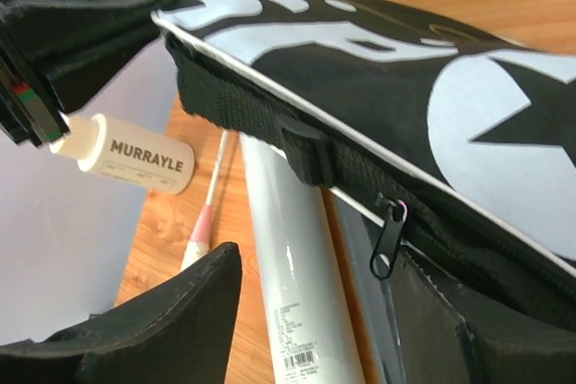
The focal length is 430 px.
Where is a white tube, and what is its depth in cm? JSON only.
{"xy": [310, 333], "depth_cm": 30.5}
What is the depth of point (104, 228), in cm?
65.1
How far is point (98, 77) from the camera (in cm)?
20.7
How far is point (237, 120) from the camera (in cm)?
16.8
